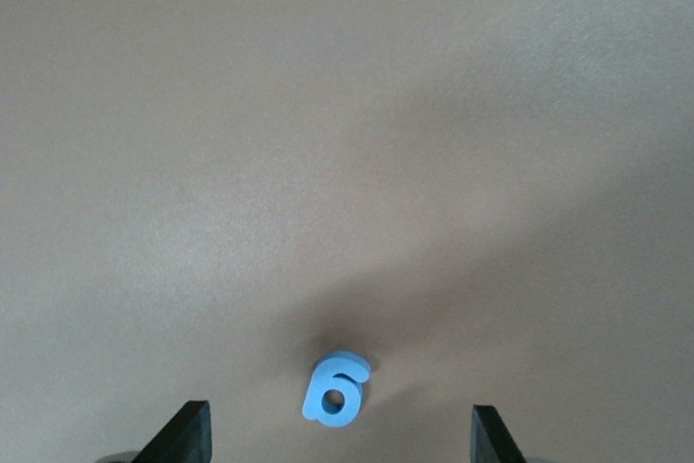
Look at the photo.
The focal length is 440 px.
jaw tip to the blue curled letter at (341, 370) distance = 28 mm
